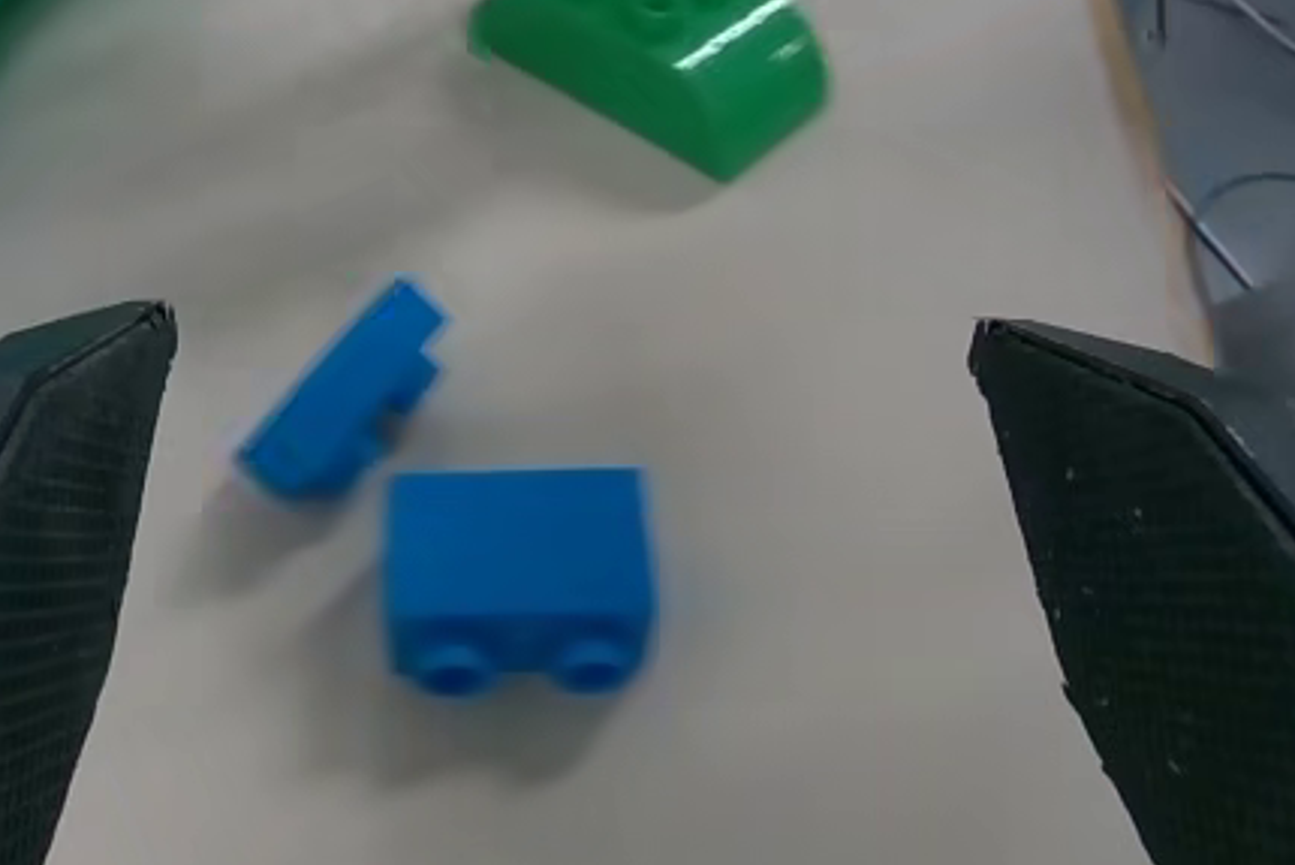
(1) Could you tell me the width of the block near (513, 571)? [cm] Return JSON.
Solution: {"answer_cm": 3.0}
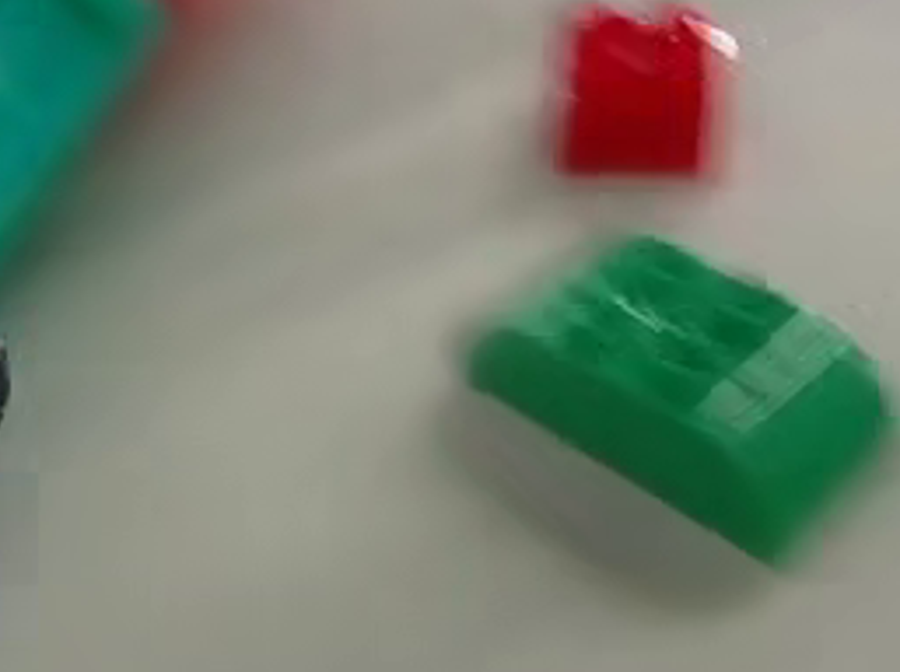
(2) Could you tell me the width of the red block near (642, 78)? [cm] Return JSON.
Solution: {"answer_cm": 3.0}
